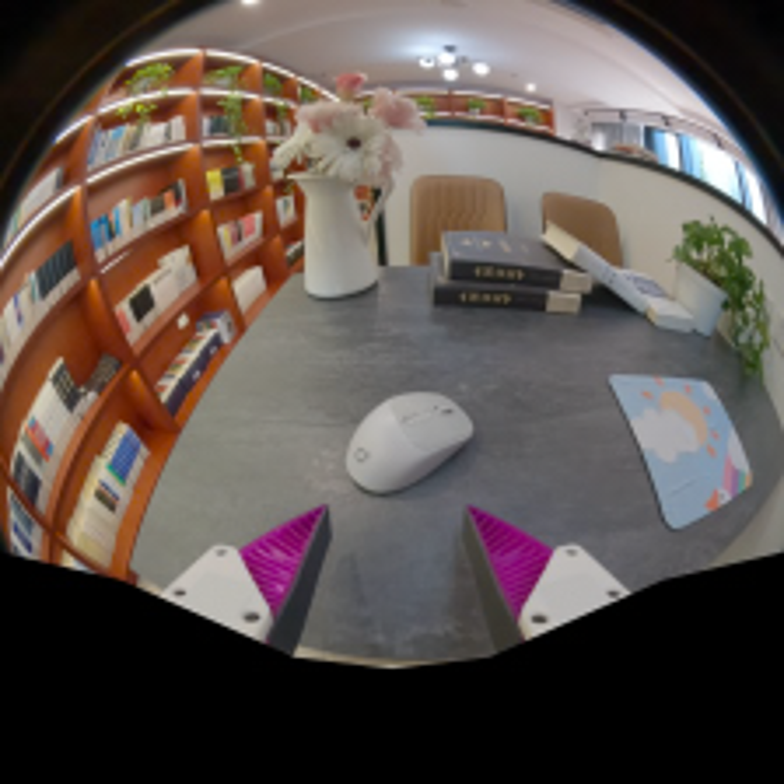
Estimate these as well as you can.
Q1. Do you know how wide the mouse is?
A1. Around 6.4 cm

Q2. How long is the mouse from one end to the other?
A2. Around 9.7 cm

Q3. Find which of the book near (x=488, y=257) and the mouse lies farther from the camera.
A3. The book

